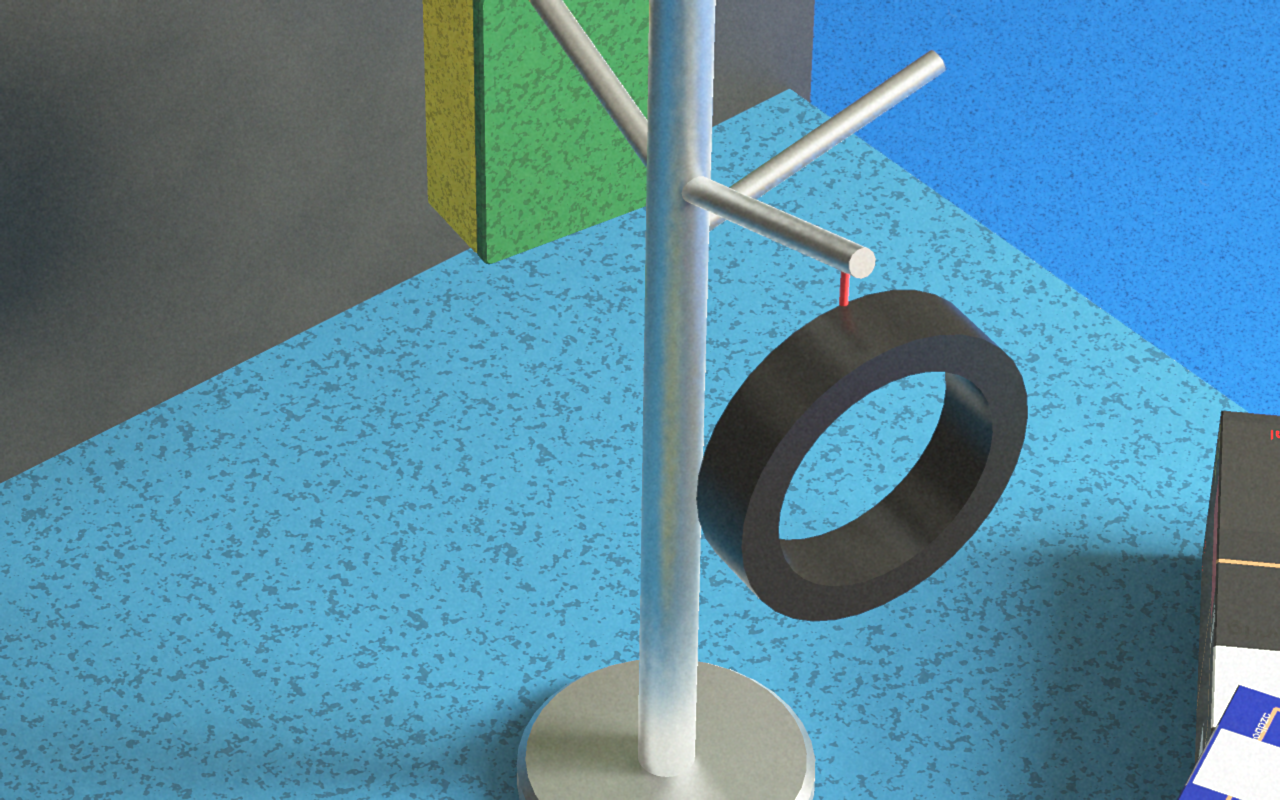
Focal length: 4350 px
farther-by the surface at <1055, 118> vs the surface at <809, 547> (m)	1.52
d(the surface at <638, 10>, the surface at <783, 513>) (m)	0.24
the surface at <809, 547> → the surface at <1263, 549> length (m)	0.24
